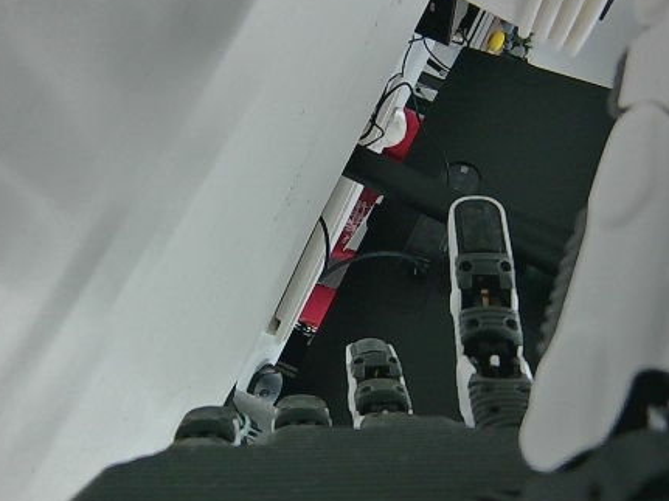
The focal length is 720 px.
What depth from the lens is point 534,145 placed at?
82.4cm

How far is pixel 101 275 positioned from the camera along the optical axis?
263 mm

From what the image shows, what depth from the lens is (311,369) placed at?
751 millimetres

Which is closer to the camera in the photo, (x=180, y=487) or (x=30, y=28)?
(x=180, y=487)

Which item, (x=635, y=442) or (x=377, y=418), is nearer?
(x=635, y=442)

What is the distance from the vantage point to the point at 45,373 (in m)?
0.255

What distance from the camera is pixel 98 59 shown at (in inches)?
8.04

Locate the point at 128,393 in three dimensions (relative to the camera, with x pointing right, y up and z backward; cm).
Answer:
(-9.8, -6.8, -34.3)

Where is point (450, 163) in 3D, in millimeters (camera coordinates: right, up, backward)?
(133, 99, -823)

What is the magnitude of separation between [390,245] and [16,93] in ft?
2.059

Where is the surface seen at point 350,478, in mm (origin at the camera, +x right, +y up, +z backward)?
(2, -28, -89)

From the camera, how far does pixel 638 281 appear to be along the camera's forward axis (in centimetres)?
8.4

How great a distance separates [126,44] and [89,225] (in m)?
0.062

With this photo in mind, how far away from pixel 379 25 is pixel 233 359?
0.877 feet

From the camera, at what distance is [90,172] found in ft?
0.742

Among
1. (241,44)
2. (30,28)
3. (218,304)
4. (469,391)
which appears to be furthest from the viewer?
(218,304)

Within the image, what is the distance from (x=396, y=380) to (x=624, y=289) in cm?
15.2

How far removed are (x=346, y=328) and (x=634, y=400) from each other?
68.4 cm

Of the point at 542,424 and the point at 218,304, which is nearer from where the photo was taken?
the point at 542,424

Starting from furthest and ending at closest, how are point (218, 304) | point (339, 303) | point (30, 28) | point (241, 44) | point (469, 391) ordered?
1. point (339, 303)
2. point (218, 304)
3. point (241, 44)
4. point (469, 391)
5. point (30, 28)

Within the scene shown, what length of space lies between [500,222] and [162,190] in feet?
0.431

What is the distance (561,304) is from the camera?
9.5cm

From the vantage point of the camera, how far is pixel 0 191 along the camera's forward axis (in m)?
0.189
